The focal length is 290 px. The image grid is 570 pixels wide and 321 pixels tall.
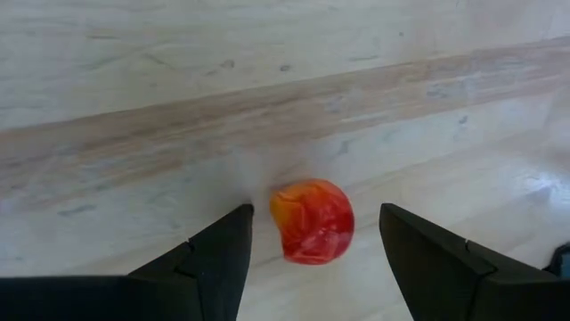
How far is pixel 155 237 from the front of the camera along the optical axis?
9.8 centimetres

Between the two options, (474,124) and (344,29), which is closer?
(344,29)

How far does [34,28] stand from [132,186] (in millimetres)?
46

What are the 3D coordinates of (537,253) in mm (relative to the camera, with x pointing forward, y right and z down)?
(225, 198, 71)

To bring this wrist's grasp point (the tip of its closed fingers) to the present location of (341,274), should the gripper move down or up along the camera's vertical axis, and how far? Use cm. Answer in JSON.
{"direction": "down", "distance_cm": 3.6}

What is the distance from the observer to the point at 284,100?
0.097 metres

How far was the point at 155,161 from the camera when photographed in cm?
8.9

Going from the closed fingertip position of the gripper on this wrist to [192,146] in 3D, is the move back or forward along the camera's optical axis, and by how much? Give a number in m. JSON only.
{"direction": "back", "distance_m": 0.018}

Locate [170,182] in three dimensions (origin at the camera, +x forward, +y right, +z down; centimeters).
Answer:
(9.3, -3.8, 0.6)

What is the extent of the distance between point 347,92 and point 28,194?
104 millimetres

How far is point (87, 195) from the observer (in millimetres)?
85

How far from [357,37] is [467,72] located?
6.0 centimetres

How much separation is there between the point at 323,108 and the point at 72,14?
76 mm

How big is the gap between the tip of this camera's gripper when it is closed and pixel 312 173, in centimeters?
1.6

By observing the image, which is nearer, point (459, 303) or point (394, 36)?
point (459, 303)

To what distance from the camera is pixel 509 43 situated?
0.127 m

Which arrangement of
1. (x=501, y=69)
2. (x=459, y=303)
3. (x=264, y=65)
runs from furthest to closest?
(x=501, y=69) > (x=264, y=65) > (x=459, y=303)

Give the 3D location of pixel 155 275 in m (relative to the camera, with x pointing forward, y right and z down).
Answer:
(0.058, -0.027, 0.023)

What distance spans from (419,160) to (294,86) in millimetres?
74

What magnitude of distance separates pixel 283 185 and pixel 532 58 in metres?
0.135

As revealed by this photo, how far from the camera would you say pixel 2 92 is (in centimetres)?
6.9

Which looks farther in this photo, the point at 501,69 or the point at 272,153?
the point at 501,69

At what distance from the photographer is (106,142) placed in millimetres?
82

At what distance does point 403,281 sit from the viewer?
8.8cm

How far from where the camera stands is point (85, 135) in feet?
0.260

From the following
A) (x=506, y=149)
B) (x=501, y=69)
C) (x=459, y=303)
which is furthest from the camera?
(x=506, y=149)

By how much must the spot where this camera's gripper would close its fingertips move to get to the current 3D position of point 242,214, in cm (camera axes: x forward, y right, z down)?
(-1.5, -2.5, -0.2)
